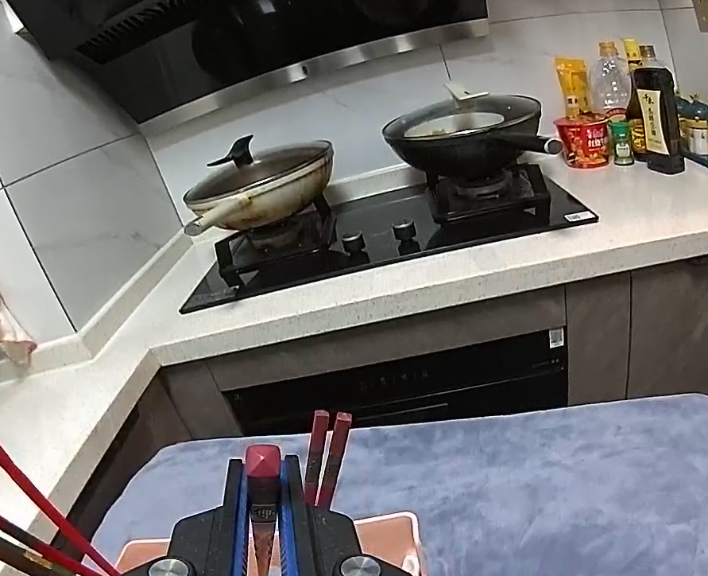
depth check: pixel column 676, row 360 vs pixel column 261, row 231, which is farther
Tell me briefly.
pixel column 261, row 231

How far into the scene is pixel column 26, row 179, counting from the camera? Tell me briefly.
Estimated at 28.8 inches.

is there a desk here
(yes/no)
Yes

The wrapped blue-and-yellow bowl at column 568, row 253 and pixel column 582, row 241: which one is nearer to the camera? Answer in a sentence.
I can't find the wrapped blue-and-yellow bowl in this picture.

